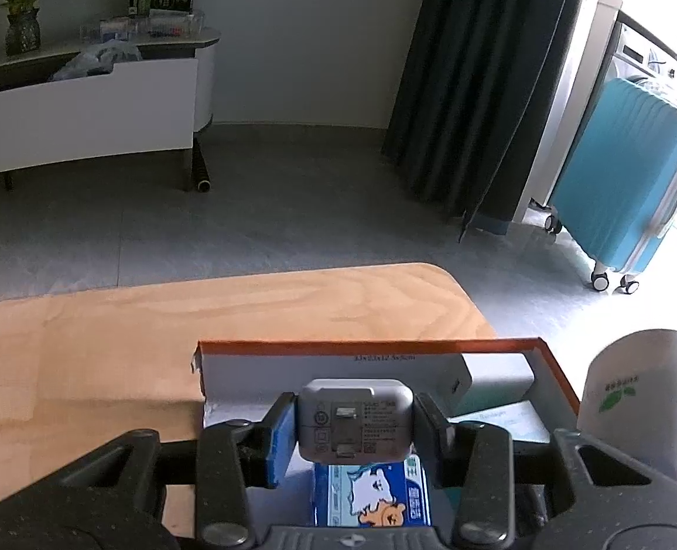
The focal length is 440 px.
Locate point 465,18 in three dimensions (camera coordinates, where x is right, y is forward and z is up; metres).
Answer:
(0.341, 1.044, 0.721)

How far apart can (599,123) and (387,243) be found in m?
0.786

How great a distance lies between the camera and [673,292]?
1.246m

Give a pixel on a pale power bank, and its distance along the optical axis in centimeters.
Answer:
(492, 381), 24.1 centimeters

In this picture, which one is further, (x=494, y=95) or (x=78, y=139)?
(x=494, y=95)

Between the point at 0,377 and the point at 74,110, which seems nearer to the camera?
the point at 0,377

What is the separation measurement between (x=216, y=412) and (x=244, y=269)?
2.295ft

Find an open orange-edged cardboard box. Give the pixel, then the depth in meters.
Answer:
(370, 348), 0.244 meters

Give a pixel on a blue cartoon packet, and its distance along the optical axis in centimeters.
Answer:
(373,495), 18.2 centimeters

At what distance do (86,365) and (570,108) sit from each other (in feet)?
5.078

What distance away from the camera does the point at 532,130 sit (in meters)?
1.024

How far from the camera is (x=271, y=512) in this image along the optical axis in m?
0.196

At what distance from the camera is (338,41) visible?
51.08 inches

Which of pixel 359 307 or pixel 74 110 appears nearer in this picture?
pixel 359 307

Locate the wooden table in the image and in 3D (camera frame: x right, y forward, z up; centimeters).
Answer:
[65,361], at (-18.2, 24.9, -5.3)

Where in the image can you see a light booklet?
(516,422)

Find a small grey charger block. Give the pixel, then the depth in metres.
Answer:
(355,419), 0.120 metres

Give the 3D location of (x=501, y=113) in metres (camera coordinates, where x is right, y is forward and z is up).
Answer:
(0.401, 1.006, 0.413)

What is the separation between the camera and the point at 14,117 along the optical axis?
73.7 cm

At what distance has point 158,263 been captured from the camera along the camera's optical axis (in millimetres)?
896

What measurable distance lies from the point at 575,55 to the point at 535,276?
2.098 feet

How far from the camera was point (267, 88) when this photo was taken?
134.8 cm

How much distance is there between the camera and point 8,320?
26.4 cm
